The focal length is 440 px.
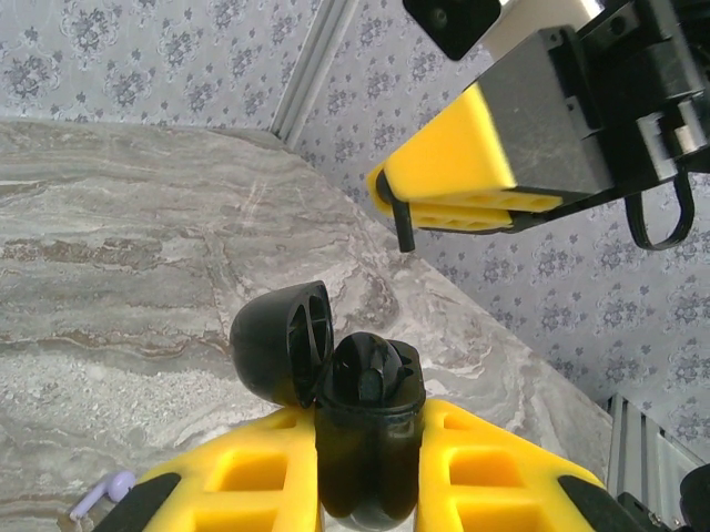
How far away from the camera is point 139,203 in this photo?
453mm

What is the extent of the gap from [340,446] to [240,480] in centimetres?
1.6

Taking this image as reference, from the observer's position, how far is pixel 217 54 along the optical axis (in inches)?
25.35

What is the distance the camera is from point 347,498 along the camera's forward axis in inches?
2.26

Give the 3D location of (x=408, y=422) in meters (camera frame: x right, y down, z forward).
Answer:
(0.008, 0.026, 0.073)

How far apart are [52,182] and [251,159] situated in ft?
0.951

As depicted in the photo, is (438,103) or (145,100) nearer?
(145,100)

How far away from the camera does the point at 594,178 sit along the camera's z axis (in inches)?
5.66

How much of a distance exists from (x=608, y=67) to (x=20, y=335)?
0.364m

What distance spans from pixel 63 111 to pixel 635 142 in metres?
0.612

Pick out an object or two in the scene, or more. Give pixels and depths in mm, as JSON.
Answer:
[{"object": "open black case", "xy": [368, 390], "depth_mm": 74}]

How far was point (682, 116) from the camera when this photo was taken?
0.475ft

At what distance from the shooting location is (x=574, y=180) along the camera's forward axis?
0.141m

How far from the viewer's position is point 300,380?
0.078m

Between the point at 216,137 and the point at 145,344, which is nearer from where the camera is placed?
the point at 145,344

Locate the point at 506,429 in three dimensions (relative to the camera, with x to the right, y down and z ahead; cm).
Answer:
(15.4, 17.2, 45.7)

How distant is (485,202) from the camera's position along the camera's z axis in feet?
0.500

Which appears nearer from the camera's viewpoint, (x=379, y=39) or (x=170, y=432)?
(x=170, y=432)
